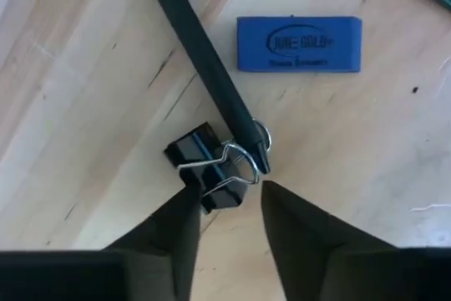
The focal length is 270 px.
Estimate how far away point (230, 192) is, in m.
0.104
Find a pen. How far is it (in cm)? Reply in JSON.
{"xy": [208, 58], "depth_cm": 10.2}
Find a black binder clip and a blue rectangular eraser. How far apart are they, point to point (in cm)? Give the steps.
Black binder clip: pixel (211, 167), depth ≈ 10.2 cm
Blue rectangular eraser: pixel (298, 43), depth ≈ 10.1 cm
Difference across the image ≈ 5.6 cm
Depth difference = 10.2 − 10.1 = 0.1 cm
Distance = √(difference across the image² + depth difference²) = √(5.6² + 0.1²) = 5.6 cm
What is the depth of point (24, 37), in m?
0.105
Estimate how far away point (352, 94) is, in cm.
11.2
